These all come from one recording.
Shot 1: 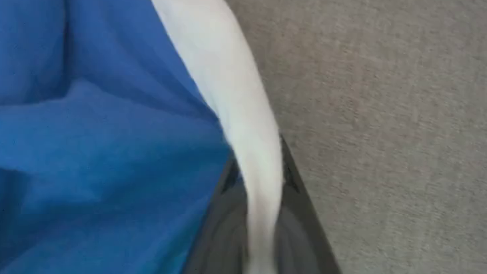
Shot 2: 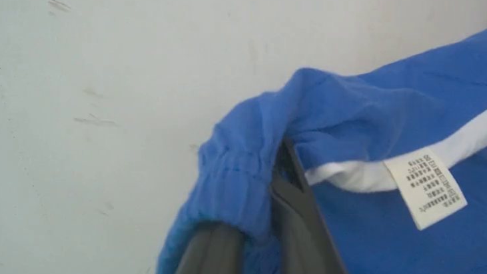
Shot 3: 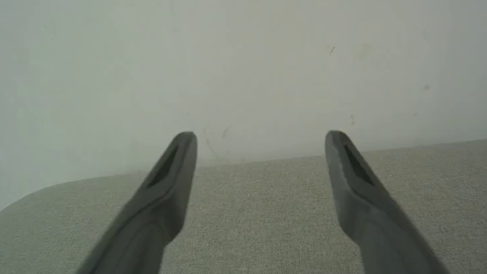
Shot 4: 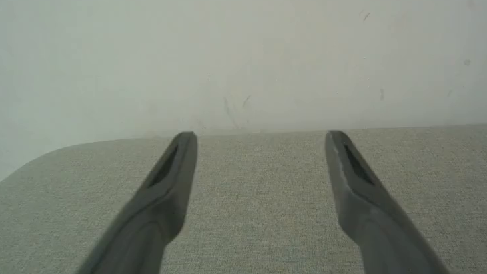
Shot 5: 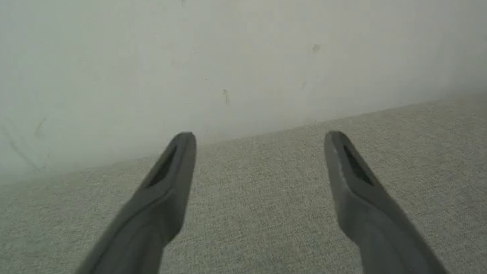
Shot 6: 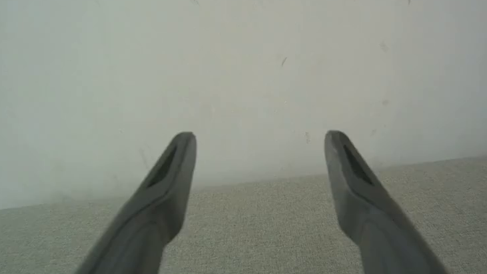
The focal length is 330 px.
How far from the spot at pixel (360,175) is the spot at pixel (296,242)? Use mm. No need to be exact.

233 mm

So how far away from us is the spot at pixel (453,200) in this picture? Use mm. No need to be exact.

309 mm

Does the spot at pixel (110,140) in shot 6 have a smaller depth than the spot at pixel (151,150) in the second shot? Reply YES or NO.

NO

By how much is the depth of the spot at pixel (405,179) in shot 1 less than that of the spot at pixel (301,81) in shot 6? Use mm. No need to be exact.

326 mm

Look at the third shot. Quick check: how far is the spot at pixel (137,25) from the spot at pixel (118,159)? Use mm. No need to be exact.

263 mm

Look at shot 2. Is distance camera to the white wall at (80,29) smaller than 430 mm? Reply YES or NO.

YES

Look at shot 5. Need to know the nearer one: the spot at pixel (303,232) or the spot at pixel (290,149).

the spot at pixel (303,232)

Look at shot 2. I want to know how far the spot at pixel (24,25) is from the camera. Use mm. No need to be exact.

251 mm

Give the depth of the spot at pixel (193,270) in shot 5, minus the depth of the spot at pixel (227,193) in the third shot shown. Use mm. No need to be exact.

-215 mm

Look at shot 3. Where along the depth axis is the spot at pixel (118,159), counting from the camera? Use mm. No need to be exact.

643 mm

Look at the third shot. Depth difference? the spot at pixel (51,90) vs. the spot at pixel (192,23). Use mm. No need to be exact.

81 mm

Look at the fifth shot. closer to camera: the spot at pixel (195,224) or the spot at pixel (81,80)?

the spot at pixel (195,224)

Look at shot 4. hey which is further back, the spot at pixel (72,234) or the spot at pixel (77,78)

the spot at pixel (77,78)

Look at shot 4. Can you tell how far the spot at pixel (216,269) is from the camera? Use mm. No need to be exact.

264 mm

